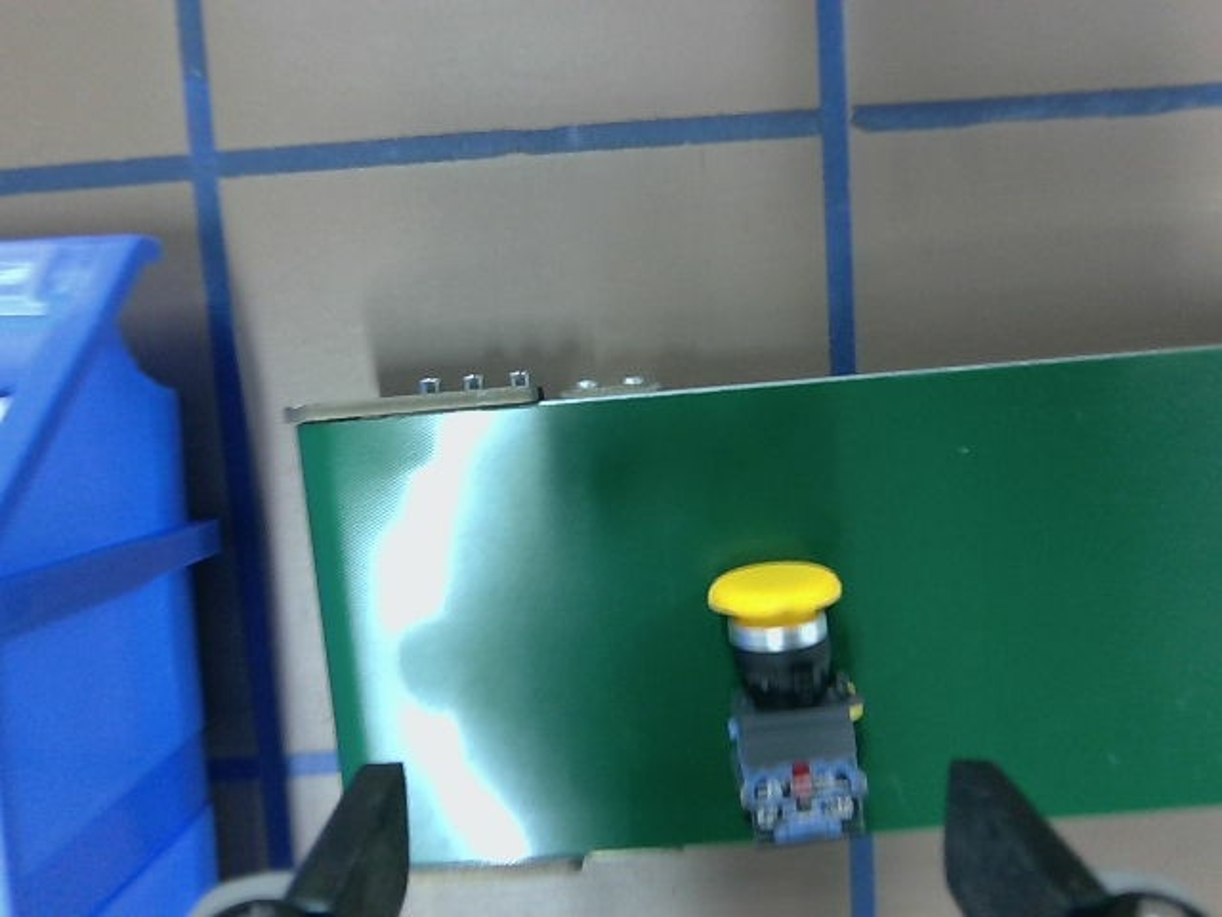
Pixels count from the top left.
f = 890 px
Length of the yellow button (longest side)? Reply in plain English.
=> The object referred to as the yellow button is roughly 0.04m long.
width of the yellow button? Reply in plain English.
=> The breadth of the yellow button is about 0.02m.
camera to the yellow button distance pls
Reply in plain English.
=> The distance between the lens and the yellow button is 0.27m.
